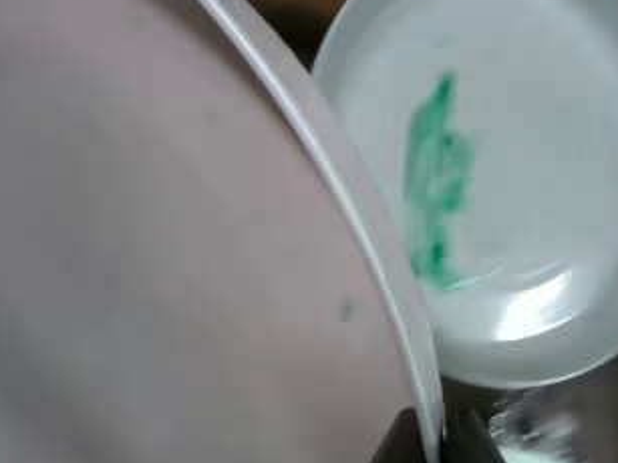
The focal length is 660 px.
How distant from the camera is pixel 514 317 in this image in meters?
0.256

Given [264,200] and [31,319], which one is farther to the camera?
[31,319]

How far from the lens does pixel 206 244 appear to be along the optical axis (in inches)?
4.78

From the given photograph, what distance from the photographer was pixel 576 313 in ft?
0.862

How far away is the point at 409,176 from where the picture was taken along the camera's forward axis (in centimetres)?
24.6

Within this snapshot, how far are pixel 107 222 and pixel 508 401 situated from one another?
0.596 feet

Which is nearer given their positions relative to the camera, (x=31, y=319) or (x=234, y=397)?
(x=234, y=397)

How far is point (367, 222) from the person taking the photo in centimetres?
9.6

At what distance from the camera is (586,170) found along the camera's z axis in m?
0.269

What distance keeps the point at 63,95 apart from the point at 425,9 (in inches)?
6.16

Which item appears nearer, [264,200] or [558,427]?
[264,200]

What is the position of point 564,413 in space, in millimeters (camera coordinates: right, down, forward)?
(106, 76, 260)

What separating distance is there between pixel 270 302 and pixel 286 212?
18 millimetres

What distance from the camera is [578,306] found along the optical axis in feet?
0.864

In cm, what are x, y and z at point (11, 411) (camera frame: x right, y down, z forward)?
(-6.4, 4.0, 16.1)

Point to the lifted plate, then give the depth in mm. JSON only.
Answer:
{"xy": [61, 244], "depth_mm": 143}

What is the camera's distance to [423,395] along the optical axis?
3.38 inches

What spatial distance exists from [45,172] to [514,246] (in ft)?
0.593
